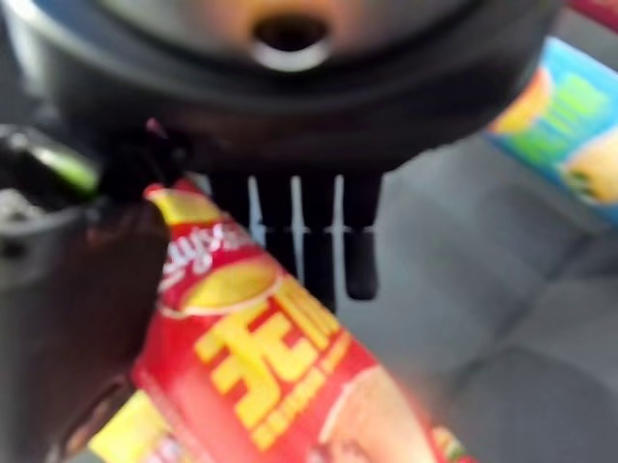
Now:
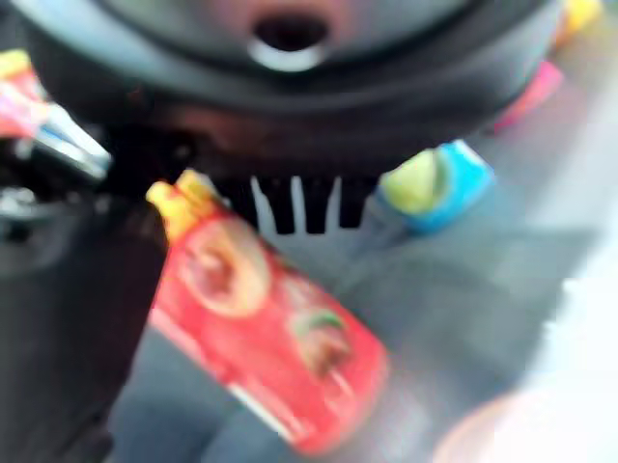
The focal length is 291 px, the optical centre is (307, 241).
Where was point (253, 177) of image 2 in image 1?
on the gripper
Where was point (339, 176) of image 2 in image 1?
on the gripper
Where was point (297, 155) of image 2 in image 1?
on the gripper
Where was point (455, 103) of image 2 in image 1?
on the gripper
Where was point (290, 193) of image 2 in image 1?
on the gripper
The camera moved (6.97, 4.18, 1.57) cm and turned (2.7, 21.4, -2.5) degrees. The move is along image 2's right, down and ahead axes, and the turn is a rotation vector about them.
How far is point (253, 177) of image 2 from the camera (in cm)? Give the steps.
Same point in image 1: it moves with the camera, so can't triangulate
Depth ~ 8.2 cm
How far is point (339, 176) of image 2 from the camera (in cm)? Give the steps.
Same point in image 1: it moves with the camera, so can't triangulate
Depth ~ 7.8 cm
